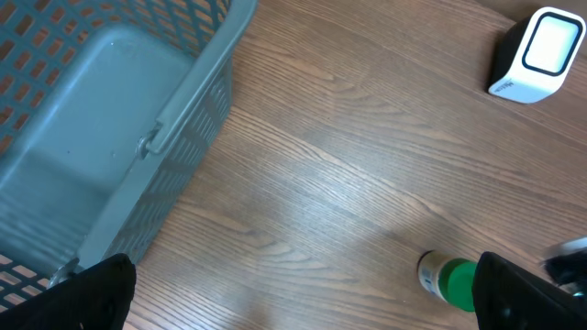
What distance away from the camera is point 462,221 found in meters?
0.491

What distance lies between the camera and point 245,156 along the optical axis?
47.2cm

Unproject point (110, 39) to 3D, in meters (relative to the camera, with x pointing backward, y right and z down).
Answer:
(-0.471, -0.294, -0.201)

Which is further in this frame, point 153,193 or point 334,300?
point 334,300

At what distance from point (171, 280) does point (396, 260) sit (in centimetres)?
35.0

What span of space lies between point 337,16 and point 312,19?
4.5cm

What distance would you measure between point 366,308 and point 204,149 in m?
0.346

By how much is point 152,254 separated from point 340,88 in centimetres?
39.4

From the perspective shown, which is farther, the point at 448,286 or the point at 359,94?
the point at 359,94

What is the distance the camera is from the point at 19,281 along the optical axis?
0.388 metres

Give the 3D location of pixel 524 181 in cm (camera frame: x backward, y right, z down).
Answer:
(-50.7, 39.5, 2.8)

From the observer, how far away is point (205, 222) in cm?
45.7

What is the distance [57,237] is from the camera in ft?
1.418

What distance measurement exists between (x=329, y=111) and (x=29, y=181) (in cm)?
46.8

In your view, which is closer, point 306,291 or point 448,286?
point 448,286

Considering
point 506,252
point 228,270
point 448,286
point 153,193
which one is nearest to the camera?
point 153,193

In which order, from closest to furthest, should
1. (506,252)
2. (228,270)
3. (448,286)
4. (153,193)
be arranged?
(153,193) < (448,286) < (228,270) < (506,252)

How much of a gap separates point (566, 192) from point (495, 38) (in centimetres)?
29.6

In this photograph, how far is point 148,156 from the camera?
0.206 metres

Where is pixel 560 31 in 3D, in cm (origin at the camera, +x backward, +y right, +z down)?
(-44.8, 40.3, -20.4)

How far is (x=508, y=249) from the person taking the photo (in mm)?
493

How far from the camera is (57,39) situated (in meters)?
0.421

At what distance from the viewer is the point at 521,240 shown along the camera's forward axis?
496 mm
